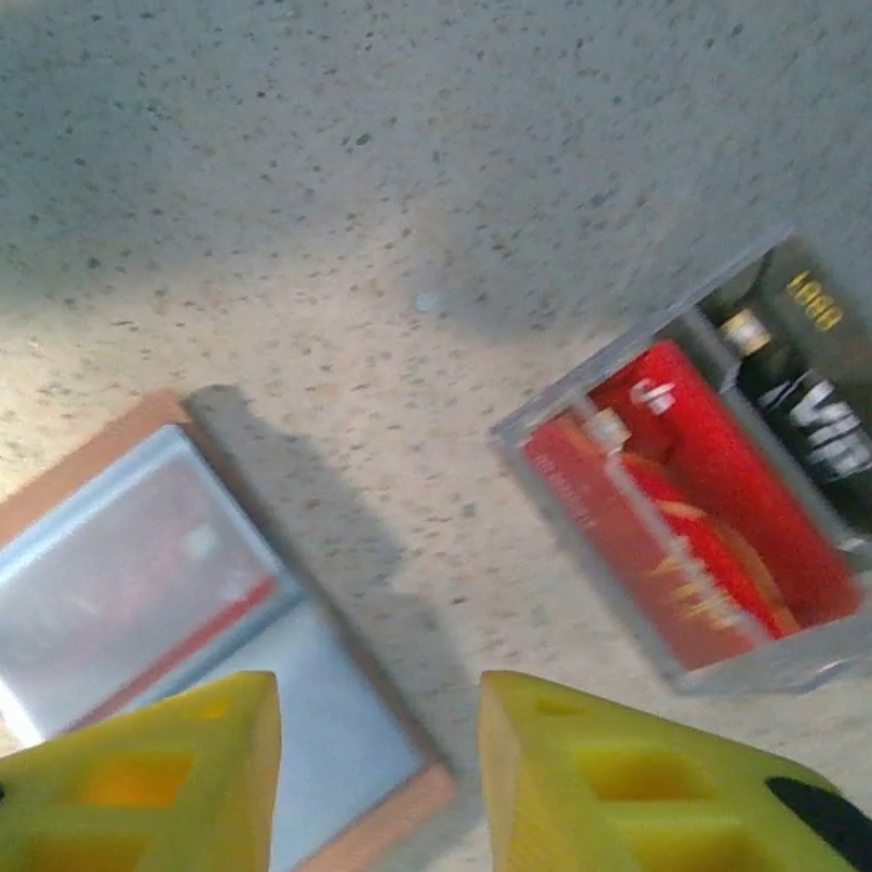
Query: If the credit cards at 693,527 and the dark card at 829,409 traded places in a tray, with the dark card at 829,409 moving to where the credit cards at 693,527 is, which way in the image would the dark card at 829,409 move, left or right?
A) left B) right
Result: A
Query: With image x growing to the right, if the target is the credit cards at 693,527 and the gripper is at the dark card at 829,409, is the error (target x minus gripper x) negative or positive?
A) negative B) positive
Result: A
